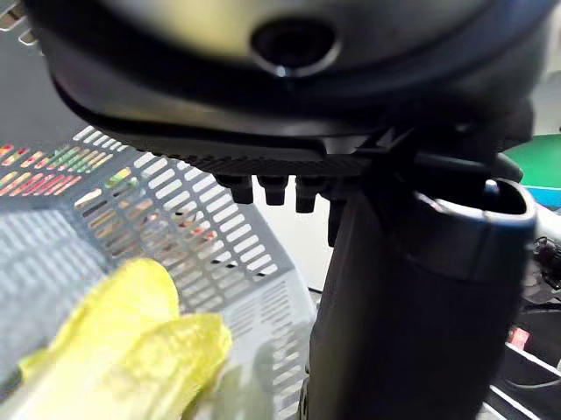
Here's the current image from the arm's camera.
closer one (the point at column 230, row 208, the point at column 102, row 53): The point at column 102, row 53
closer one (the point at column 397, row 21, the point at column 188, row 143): The point at column 397, row 21
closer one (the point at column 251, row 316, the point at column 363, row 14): The point at column 363, row 14
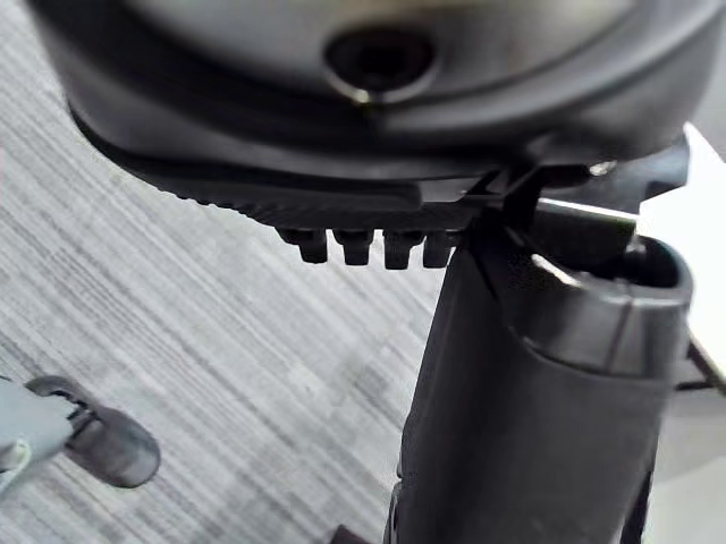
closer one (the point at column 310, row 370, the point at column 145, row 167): The point at column 145, row 167
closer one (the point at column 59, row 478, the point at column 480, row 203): The point at column 480, row 203
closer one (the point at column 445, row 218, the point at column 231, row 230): The point at column 445, row 218
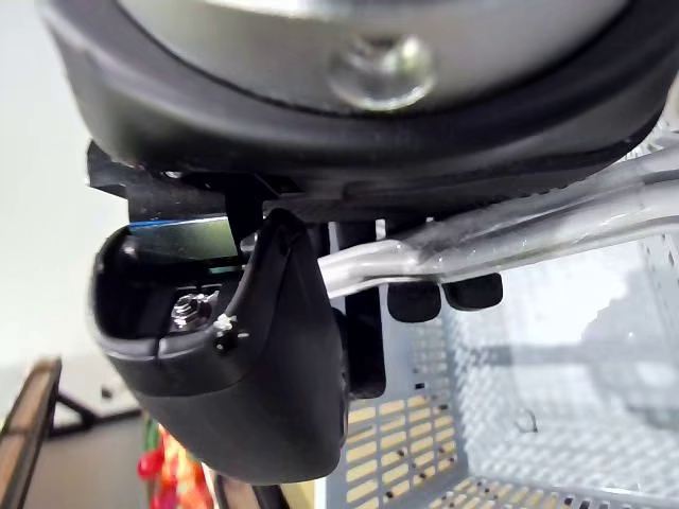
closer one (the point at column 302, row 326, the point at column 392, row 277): The point at column 302, row 326
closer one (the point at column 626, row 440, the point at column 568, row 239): The point at column 568, row 239
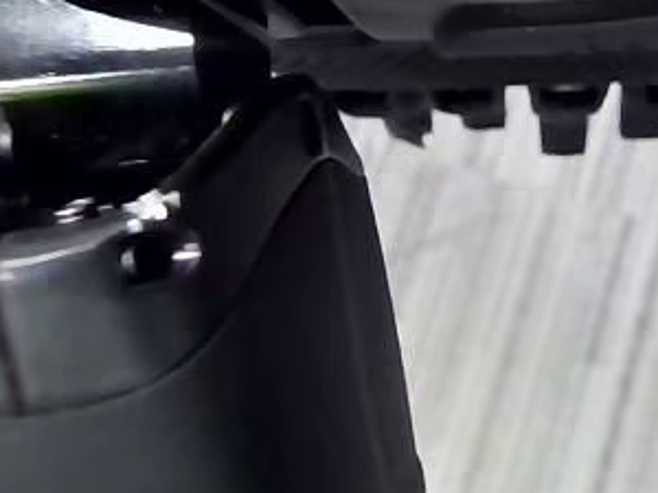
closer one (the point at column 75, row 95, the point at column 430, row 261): The point at column 75, row 95
